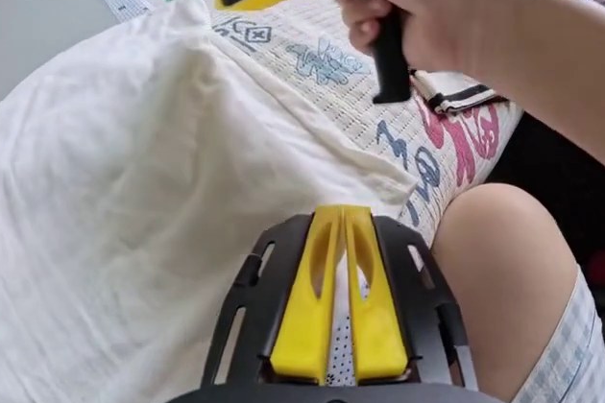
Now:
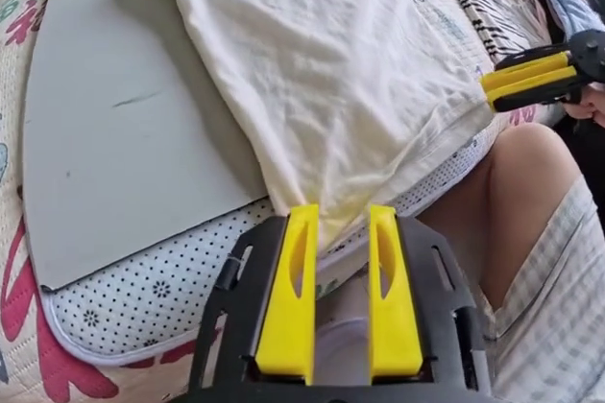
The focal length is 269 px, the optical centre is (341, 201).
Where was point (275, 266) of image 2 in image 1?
moved
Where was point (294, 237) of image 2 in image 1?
moved
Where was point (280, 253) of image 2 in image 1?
moved
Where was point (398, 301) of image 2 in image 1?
moved
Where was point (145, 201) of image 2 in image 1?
out of view
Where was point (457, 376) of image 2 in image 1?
on the gripper
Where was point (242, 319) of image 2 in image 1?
on the gripper
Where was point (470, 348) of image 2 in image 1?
on the gripper
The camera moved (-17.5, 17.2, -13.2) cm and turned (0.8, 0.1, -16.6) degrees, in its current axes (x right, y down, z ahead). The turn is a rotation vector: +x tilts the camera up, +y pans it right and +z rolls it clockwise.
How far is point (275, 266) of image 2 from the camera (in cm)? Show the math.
Same point in image 1: it moved, so can't triangulate
Depth: about 8.7 cm
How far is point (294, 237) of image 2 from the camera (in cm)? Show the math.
Same point in image 1: it moved, so can't triangulate
Depth: about 10.0 cm
